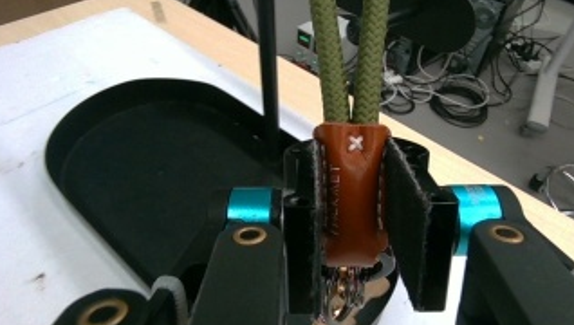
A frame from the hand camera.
camera range to pixel x=305, y=15 (centimetres) ... 182
pixel x=132, y=139 observed depth (centimetres) ... 35
line length pixel x=305, y=15 to pixel x=194, y=266 (centimetres) ... 189
pixel x=394, y=100 camera distance (centimetres) ... 144
closer to viewer pixel x=320, y=139 vs pixel x=194, y=266 ... pixel x=194, y=266
sensor-to-pixel x=540, y=145 distance (centimetres) ... 132
